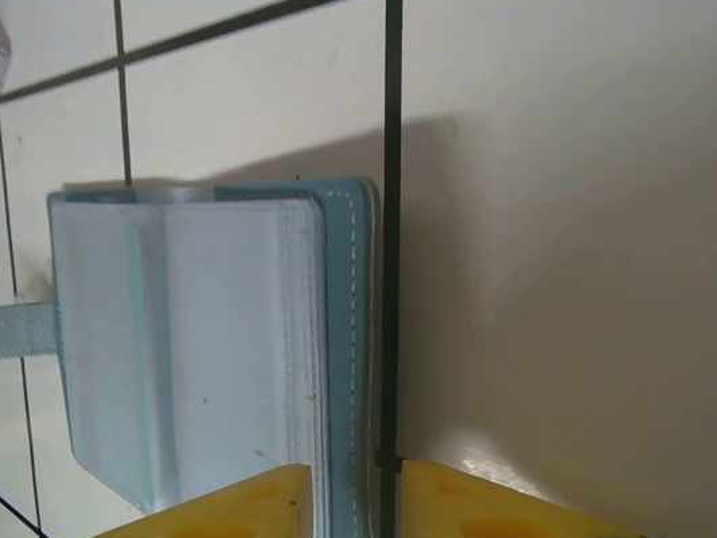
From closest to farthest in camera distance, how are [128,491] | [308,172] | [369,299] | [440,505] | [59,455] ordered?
[440,505], [369,299], [308,172], [128,491], [59,455]

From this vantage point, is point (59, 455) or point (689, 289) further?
point (59, 455)

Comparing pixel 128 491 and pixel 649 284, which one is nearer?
pixel 649 284

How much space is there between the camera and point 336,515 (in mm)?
104

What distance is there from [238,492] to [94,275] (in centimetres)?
11.5

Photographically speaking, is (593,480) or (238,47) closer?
(593,480)

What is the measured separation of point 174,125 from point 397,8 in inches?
2.97

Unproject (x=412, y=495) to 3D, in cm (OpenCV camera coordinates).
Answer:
(0.8, 3.4, 7.9)

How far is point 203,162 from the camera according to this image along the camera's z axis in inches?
5.65

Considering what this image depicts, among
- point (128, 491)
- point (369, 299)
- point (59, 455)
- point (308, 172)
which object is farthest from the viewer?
point (59, 455)

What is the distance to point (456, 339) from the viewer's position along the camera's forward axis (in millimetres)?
103

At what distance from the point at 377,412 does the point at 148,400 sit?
75 mm

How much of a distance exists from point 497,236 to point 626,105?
2.8cm

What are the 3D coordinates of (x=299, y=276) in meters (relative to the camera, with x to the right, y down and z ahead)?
(-0.011, 0.001, 0.103)

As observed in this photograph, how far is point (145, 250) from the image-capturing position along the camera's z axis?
5.67 inches

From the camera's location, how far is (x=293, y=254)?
0.337 feet

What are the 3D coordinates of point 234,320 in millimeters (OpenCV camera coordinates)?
(-28, 12, 119)

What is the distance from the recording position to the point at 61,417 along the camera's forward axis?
216 mm

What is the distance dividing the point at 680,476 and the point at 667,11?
0.070 metres

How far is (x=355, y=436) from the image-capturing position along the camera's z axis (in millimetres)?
101

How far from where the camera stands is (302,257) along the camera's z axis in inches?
3.98

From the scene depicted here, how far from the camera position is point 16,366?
0.787 feet
